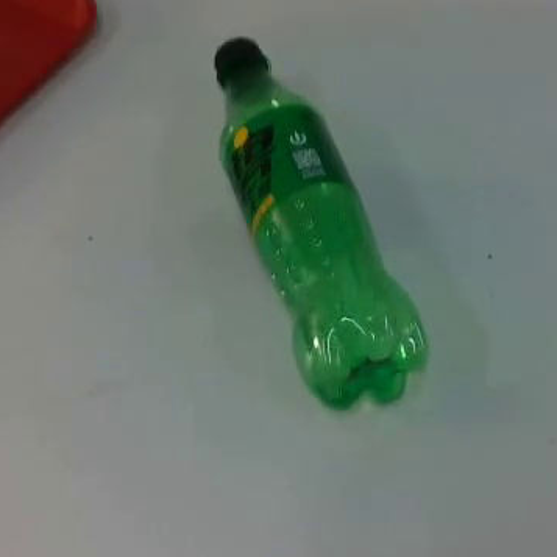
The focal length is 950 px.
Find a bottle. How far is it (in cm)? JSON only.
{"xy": [358, 339], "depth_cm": 42.1}
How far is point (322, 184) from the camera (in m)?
0.45
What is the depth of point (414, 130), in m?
0.54
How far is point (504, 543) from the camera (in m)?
0.41
